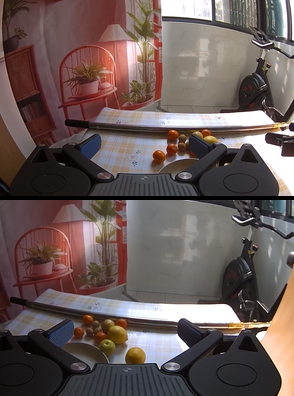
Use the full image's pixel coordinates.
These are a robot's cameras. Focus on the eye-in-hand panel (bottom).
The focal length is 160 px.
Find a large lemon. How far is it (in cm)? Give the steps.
Pixel: (117, 334)
Opposite edges: (109, 328), (126, 341)
Apparent size = sqrt((126 - 109)^2 + (341 - 328)^2) = 21 px
Physical size: about 6.5 cm
Distance = focal length * physical size / apparent size = 160 * 6.5 / 21 = 49.5 cm
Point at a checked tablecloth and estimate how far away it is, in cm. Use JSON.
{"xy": [150, 338], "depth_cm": 49.1}
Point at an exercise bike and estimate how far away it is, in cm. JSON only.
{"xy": [244, 278], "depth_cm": 95.1}
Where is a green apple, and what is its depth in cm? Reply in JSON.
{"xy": [107, 346], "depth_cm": 41.5}
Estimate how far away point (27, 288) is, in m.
0.98
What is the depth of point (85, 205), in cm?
100.7
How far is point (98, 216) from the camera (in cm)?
110.1
